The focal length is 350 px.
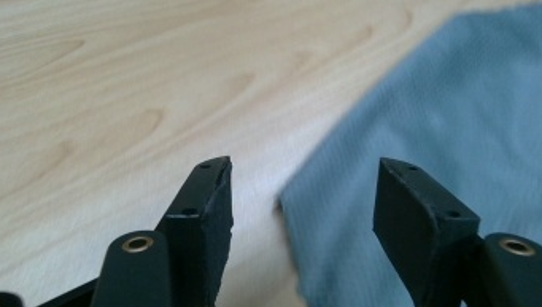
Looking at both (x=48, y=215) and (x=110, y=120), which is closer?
(x=48, y=215)

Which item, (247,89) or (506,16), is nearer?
(247,89)

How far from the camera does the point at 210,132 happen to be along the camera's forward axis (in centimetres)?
16.2

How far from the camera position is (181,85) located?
17.6 centimetres

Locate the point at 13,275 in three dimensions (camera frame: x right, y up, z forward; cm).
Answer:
(-9.3, -4.4, 12.2)

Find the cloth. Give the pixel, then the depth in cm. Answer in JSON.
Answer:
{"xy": [490, 124], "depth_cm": 17.9}

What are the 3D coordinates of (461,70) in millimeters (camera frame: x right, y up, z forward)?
(110, 47, 199)

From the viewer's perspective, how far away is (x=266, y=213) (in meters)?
0.143

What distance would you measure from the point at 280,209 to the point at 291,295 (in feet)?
0.114

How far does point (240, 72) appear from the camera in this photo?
0.605 feet

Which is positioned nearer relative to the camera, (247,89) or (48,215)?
(48,215)

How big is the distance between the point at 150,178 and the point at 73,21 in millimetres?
113

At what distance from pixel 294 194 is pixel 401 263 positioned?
0.069 meters

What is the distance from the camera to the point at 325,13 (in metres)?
0.216

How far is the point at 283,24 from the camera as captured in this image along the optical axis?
0.681ft

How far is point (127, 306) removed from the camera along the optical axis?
0.172 feet

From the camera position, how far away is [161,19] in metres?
0.201

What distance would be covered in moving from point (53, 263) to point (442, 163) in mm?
171
